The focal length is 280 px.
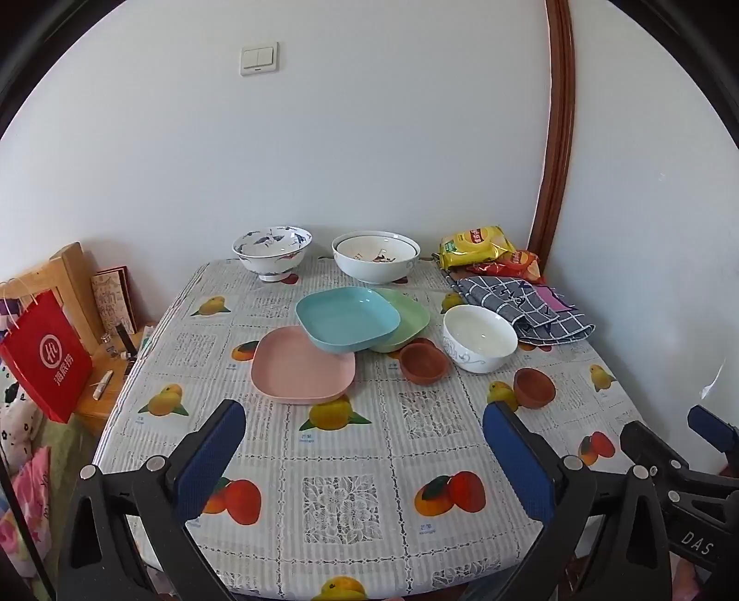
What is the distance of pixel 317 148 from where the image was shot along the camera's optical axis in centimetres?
57.5

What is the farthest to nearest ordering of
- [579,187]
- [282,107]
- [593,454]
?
[579,187], [282,107], [593,454]

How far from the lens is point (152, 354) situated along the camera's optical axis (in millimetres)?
392

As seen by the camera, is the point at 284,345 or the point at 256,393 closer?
the point at 256,393

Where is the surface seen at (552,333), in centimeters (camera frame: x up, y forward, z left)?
(-2.2, 47.1, -36.7)

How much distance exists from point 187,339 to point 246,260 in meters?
0.202

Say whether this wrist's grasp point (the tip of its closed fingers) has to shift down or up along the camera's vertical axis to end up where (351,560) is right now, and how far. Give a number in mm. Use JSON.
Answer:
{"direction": "down", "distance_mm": 192}

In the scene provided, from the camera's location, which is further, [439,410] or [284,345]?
[284,345]

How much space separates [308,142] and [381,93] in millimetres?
215

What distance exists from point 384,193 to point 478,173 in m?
0.267

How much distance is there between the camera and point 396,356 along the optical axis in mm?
437

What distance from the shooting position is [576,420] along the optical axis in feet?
1.080

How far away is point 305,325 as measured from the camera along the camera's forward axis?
0.408 metres

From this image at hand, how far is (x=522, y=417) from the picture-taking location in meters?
0.340

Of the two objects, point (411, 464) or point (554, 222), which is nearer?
point (411, 464)

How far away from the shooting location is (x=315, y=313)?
0.444 m

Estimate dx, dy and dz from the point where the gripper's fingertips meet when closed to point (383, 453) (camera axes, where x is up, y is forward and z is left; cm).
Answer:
(-11.7, 17.3, -2.1)

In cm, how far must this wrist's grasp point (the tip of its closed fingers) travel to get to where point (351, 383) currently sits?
26.2

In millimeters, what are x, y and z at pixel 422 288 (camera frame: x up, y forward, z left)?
(74, 612, -127)

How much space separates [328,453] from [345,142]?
0.638 metres

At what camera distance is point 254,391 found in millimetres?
364

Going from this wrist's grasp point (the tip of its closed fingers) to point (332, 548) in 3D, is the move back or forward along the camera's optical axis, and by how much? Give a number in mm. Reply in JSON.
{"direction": "forward", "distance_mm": 79}

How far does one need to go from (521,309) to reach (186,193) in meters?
0.841

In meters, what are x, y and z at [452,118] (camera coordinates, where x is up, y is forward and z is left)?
(0.511, 0.554, -0.220)

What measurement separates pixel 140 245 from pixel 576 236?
1.250 meters

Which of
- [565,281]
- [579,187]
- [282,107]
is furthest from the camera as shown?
[565,281]

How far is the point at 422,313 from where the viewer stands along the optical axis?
1.588 ft
